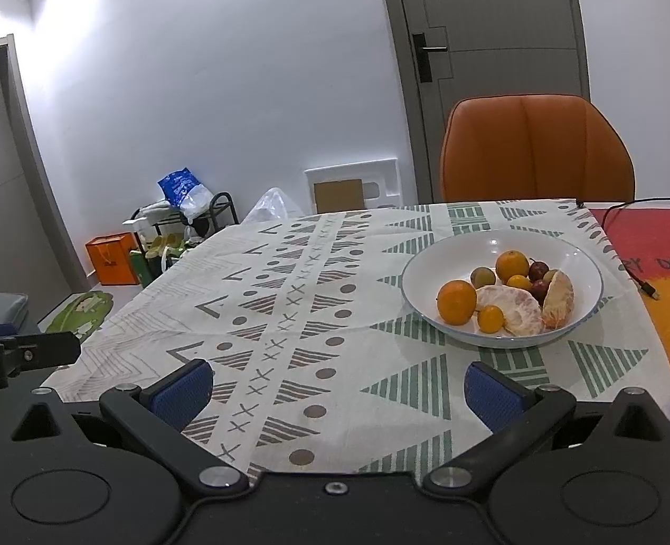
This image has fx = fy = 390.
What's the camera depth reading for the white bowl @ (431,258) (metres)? about 0.442 m
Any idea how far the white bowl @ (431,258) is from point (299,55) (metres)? about 1.637 m
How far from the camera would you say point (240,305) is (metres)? about 0.484 m
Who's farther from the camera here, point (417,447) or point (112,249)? point (112,249)
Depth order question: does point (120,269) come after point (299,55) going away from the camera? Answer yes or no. yes
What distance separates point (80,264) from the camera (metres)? about 2.569 m
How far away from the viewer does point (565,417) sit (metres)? about 0.072 m
